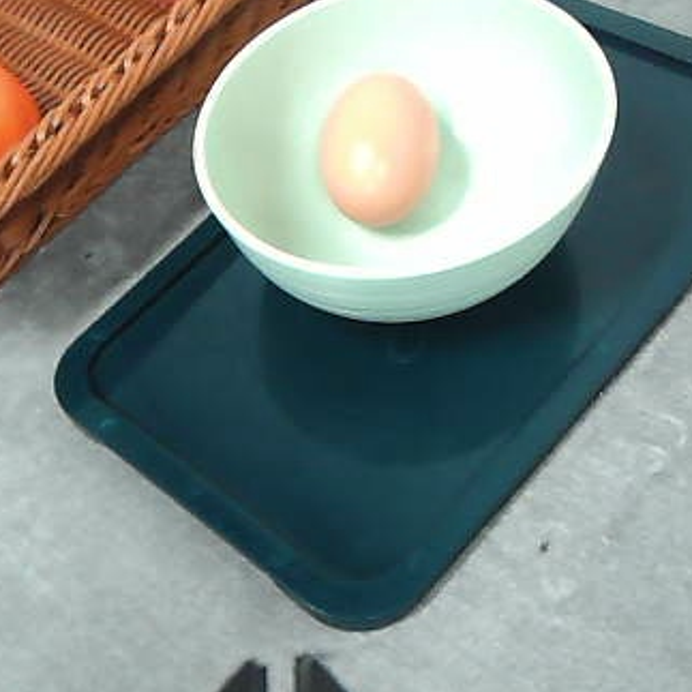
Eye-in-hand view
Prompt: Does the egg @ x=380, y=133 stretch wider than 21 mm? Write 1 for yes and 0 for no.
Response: 1

